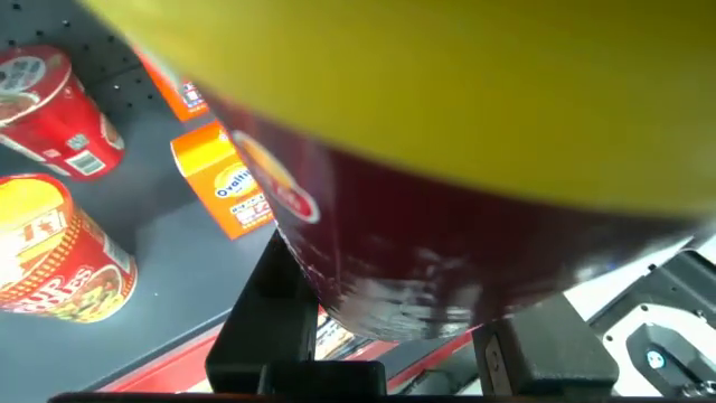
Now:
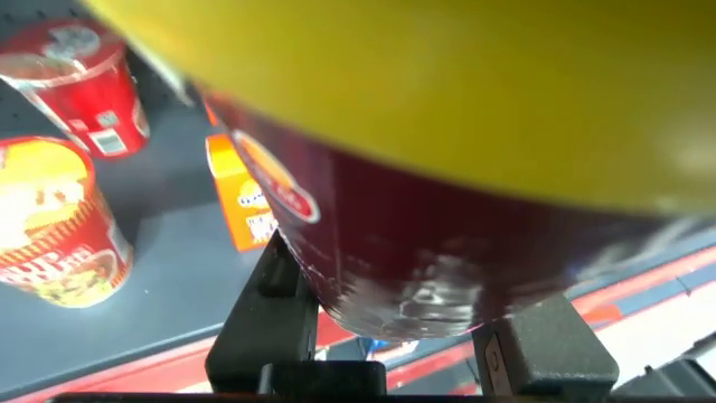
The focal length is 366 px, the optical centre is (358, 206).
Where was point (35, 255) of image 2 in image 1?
[38, 285]
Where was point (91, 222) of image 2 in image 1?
[82, 243]
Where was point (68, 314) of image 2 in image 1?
[89, 328]
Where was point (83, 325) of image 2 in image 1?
[106, 335]
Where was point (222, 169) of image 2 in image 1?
[191, 167]
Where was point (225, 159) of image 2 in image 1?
[194, 158]
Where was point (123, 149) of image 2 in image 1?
[102, 166]
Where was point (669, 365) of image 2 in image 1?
[671, 260]
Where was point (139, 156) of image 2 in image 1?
[119, 168]
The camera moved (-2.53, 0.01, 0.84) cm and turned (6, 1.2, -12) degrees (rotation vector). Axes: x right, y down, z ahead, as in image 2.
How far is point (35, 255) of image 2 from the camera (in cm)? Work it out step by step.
In image 1: (38, 285)
Lens distortion: too large to triangulate
Depth: about 20.6 cm
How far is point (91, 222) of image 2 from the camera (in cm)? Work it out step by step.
In image 1: (82, 243)
Lens distortion: small
With the camera's turn undone = (82, 243) rotated by (-6, -1.2, 12) degrees = (62, 222)
Shift in x = 62 - 91 = -29 px
Pixels from centre = 62 - 358 = -296 px
Depth = (focal length * move right - pixels from centre * move ahead) / shift = (366 * (-2.53) - (-296) * 0.84) / (-29) = (-925.98 - (-248.64)) / (-29) = -677.34 / (-29) = 23.4 cm
